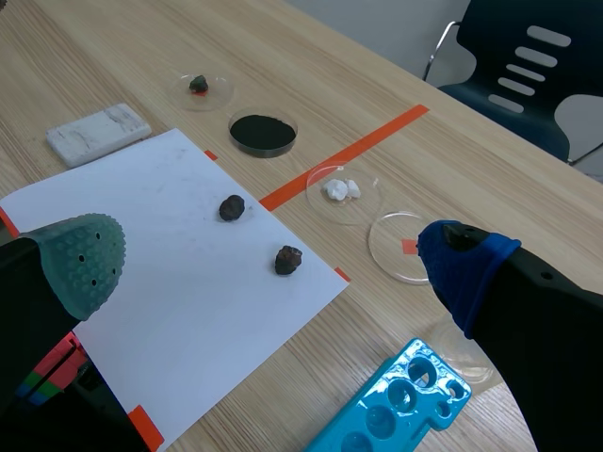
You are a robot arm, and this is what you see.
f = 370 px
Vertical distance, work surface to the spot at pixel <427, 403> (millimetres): 73
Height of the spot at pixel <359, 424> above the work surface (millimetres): 68
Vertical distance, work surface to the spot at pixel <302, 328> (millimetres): 0
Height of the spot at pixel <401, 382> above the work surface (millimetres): 74
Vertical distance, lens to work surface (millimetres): 316
